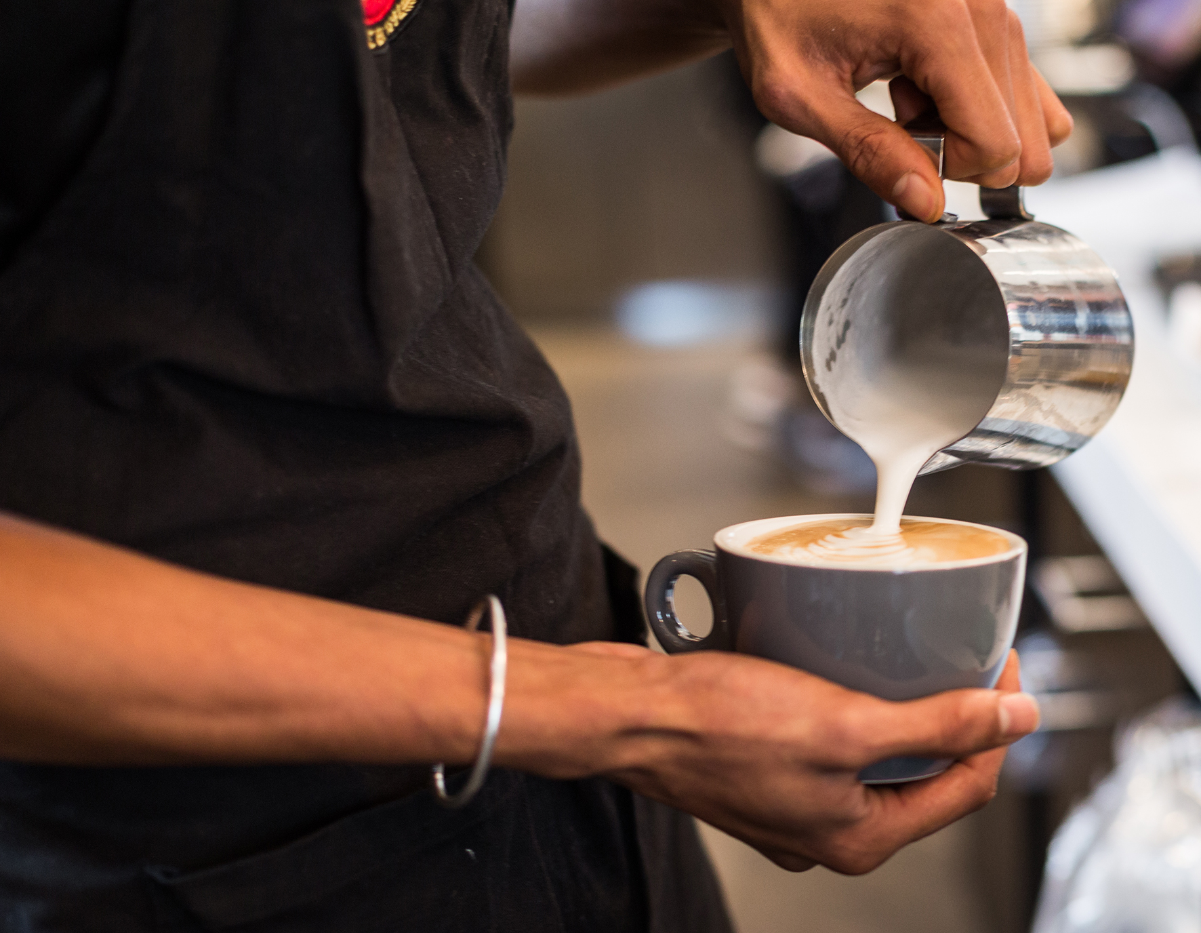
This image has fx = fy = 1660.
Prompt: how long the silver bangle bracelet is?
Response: 58 millimeters

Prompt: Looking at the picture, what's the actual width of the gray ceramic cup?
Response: 81 millimeters

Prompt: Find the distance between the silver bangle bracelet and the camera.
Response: 461 millimeters

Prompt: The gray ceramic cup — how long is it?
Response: 115 millimeters

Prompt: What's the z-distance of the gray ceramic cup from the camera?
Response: 514 millimeters

